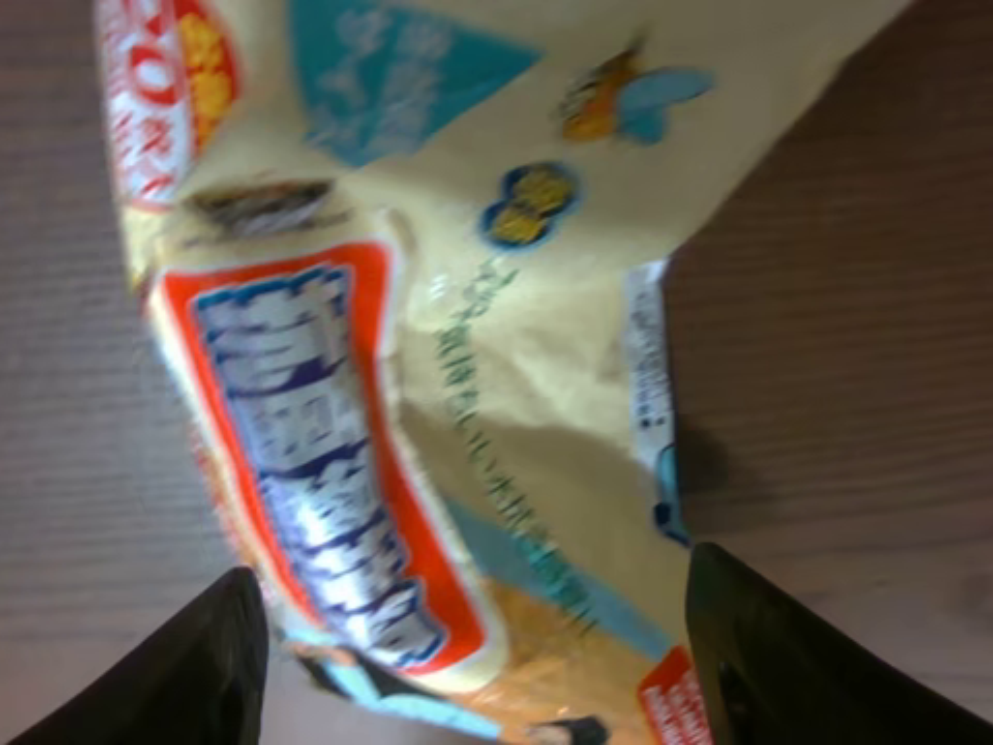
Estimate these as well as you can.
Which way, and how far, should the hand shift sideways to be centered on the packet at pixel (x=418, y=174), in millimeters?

left by 6 millimetres

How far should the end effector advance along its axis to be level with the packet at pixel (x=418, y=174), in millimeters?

27 millimetres

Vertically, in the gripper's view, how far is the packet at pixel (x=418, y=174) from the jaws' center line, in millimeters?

up by 56 millimetres

